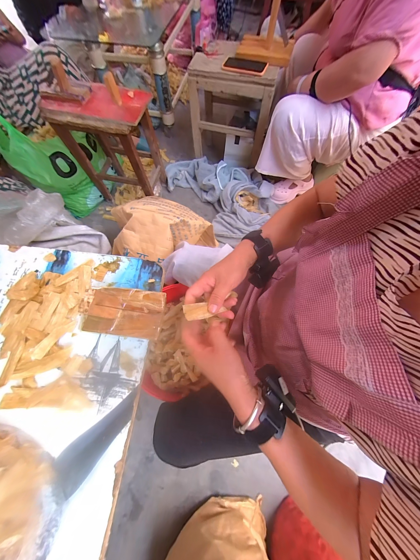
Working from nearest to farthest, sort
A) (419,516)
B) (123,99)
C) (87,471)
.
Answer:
(419,516) < (87,471) < (123,99)

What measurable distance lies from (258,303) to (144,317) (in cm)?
23.6

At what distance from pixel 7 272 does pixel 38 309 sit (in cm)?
14.9

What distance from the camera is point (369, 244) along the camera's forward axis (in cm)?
21.1

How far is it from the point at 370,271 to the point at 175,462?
0.467 meters

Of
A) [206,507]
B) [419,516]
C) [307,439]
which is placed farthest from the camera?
[206,507]

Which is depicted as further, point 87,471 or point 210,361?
point 87,471

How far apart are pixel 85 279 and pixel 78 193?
834 mm

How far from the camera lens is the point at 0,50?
1.070 m

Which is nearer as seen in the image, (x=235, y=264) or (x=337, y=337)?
(x=337, y=337)

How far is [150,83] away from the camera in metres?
1.233

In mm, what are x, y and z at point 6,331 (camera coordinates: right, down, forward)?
(-382, 97, 351)

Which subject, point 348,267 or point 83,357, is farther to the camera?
point 83,357

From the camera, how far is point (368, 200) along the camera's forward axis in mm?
193

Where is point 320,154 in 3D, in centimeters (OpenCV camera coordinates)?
(46.9, -53.1, 78.9)

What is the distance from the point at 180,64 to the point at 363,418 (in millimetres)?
2255

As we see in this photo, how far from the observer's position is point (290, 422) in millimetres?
268

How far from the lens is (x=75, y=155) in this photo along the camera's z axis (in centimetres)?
82.8

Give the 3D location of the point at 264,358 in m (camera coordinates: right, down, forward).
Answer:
(0.106, 0.153, 0.363)

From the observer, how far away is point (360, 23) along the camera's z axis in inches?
20.77

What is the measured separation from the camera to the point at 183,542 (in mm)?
536

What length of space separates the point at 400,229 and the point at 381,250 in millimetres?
24

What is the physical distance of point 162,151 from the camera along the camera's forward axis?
3.845 ft
